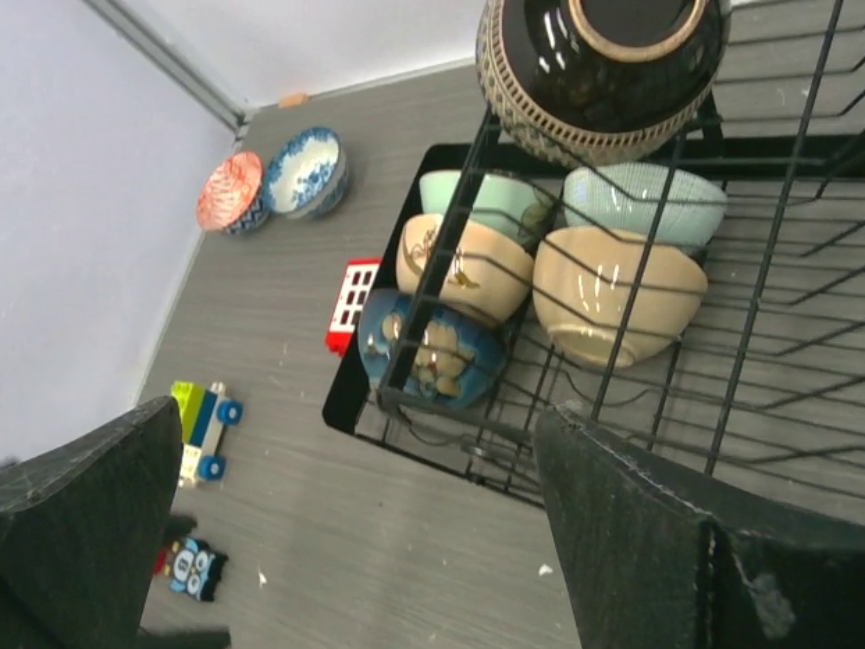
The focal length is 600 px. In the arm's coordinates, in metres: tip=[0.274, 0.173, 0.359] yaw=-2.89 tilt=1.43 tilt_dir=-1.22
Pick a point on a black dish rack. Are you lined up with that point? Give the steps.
Black dish rack: pixel (798, 396)
Spot straight below the gripper: (650, 583)
Offset right in the image ≈ 0.116 m
Offset up in the image ≈ 0.102 m
Image right, in the arm's axes = (cos(yaw), sin(yaw)) = (cos(-2.89), sin(-2.89)) = (-0.969, -0.249)
Image up, in the arm's axes = (-sin(yaw), cos(yaw)) = (0.249, -0.969)
Move = offset right × image right + offset up × image up = 0.116 × (-0.969, -0.249) + 0.102 × (0.249, -0.969) = (-0.087, -0.128) m
Target = tip + move = (0.274, 0.173) + (-0.087, -0.128) = (0.187, 0.045) m
Length of the move = √((-0.087)² + (-0.128)²) = 0.155 m
Lined up (within 0.02 m)? 0.155 ≥ 0.02, so no
